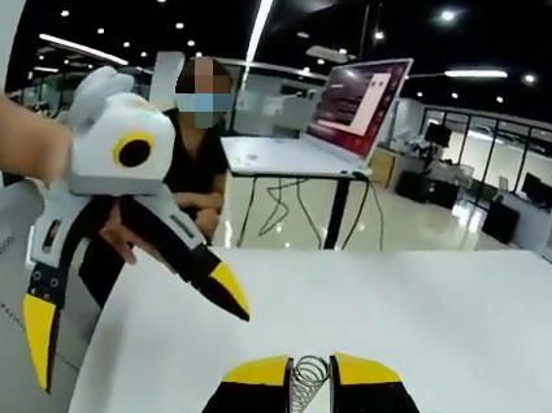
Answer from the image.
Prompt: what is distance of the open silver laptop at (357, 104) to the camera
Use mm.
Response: 559 millimetres

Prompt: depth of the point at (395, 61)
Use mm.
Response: 465 millimetres

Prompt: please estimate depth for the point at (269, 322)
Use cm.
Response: 30.2 centimetres

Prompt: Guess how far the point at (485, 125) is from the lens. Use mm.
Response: 4163 millimetres

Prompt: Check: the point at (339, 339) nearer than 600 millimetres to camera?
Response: yes

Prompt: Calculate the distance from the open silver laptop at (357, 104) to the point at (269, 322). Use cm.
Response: 48.1 centimetres

